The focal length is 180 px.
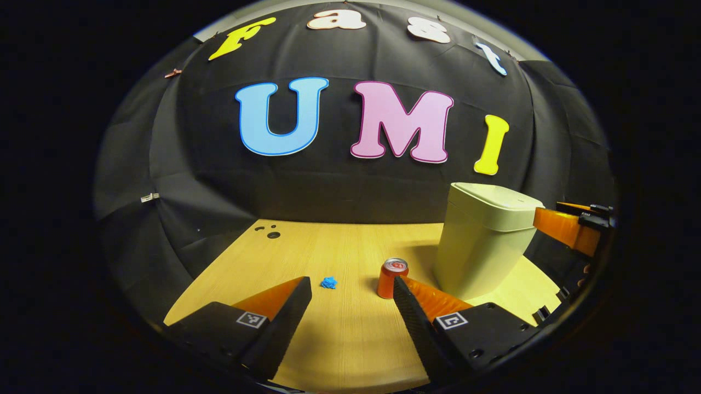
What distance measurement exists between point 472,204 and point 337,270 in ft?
1.282

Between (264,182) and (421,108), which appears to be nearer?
(421,108)

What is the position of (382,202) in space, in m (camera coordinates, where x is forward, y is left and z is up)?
(0.675, -0.124, -0.003)

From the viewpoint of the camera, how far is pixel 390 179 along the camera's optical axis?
24.52 inches

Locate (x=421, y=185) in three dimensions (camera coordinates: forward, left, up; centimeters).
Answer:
(63.0, -27.2, 7.4)

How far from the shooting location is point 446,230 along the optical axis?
0.393m

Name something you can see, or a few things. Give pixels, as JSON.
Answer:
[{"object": "desk", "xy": [340, 339]}]

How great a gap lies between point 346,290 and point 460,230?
31.1cm

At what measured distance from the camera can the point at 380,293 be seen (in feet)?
1.175

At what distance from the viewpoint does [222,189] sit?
0.595m

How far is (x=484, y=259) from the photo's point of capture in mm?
239

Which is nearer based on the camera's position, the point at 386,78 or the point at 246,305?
the point at 246,305

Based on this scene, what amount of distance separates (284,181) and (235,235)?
32.5cm

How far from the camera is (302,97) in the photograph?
468mm

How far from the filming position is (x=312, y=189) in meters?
0.639

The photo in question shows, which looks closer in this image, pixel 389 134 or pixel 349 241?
pixel 389 134

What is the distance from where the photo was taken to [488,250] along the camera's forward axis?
230 millimetres

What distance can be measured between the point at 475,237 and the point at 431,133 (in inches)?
17.53
